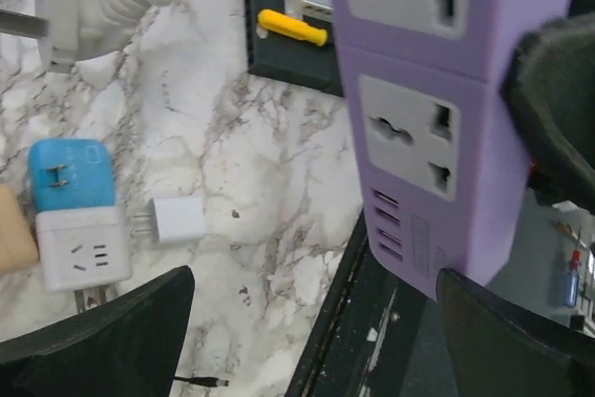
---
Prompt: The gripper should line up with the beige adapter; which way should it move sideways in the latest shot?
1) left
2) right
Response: 1

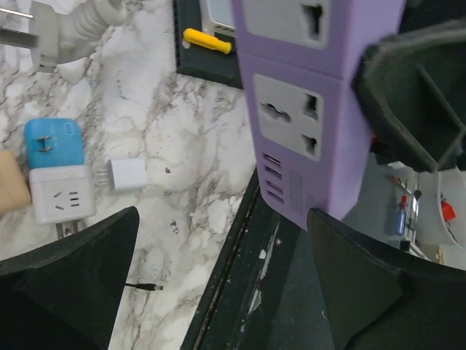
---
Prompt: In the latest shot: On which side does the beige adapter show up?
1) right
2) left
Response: 2

